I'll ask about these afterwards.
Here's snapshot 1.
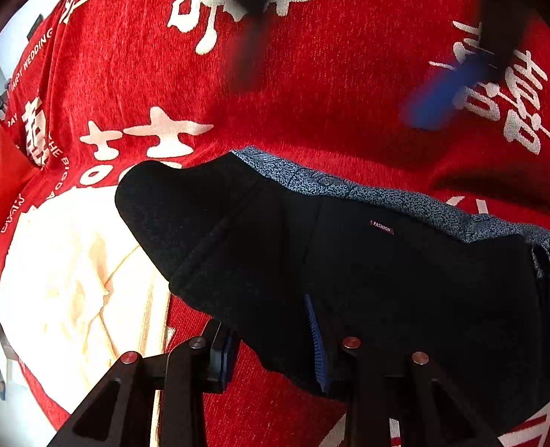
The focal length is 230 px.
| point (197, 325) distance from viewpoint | 6 in |
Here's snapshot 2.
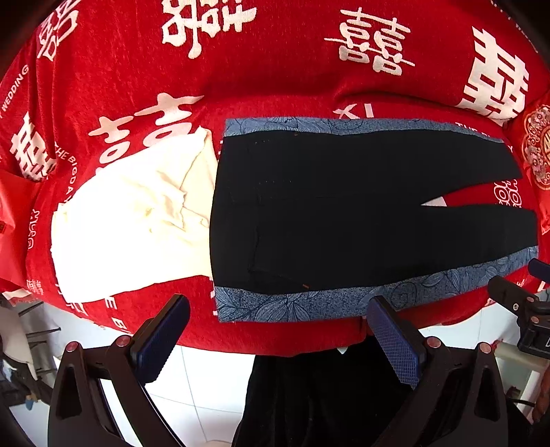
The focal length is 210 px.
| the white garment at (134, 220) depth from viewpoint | 13 in |
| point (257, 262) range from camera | 11 in |
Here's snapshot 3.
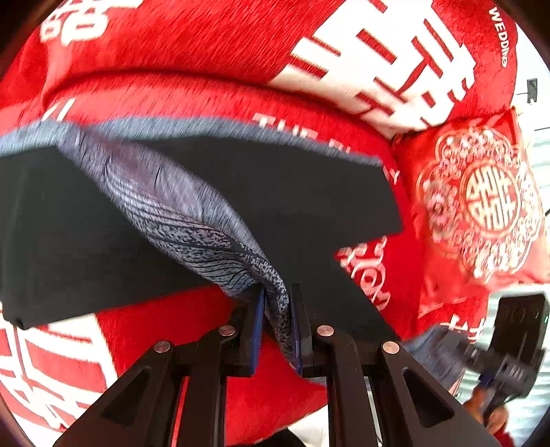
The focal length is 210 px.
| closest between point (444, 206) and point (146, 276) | Point (146, 276) |
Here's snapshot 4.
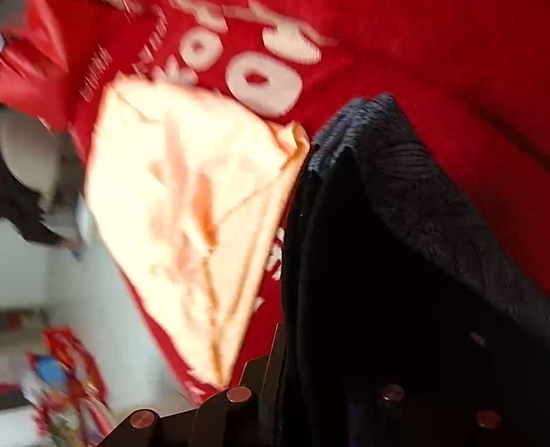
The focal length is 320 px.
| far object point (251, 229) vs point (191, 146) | Point (191, 146) |
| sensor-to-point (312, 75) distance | 12 in |
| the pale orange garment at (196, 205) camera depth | 14 in |
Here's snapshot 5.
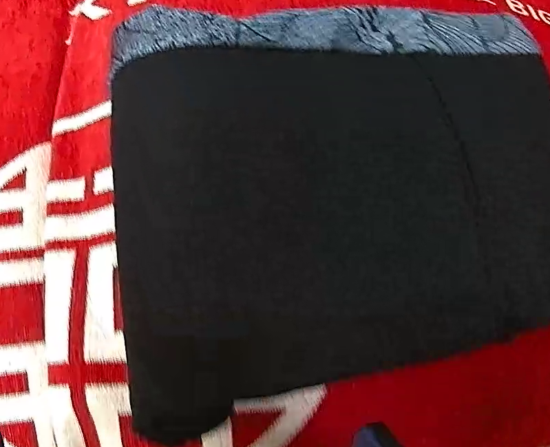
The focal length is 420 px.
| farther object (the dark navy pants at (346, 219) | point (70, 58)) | Point (70, 58) |
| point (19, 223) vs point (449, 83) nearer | Point (449, 83) |
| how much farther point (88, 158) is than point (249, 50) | 3 in |
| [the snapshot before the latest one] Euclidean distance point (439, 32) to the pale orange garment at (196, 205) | 11 in |
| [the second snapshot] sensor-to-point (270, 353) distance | 12 in |
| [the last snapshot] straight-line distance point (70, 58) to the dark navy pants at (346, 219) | 11 in |
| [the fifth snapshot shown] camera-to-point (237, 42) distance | 7 in |
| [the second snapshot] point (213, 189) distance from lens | 13 in |
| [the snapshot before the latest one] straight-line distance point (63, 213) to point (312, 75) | 92 in |
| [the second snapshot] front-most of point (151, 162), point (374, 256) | Point (374, 256) |
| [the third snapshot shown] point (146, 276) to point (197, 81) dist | 10 in |
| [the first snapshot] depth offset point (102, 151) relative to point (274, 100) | 5 in |
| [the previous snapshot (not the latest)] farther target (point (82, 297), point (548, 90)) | Point (82, 297) |
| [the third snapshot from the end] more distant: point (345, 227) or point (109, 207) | Point (345, 227) |
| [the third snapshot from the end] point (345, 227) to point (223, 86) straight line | 10 in |
